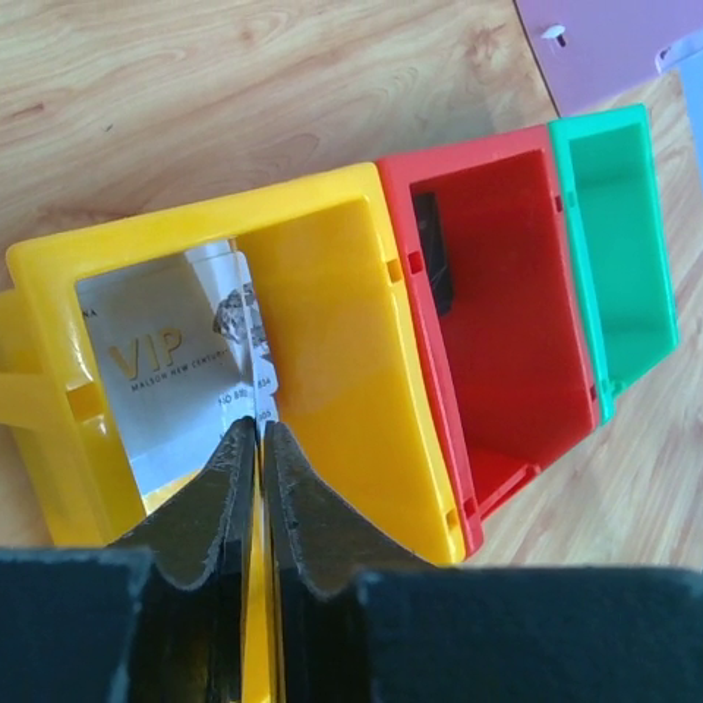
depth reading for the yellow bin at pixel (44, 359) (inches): 5.1
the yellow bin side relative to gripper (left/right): left
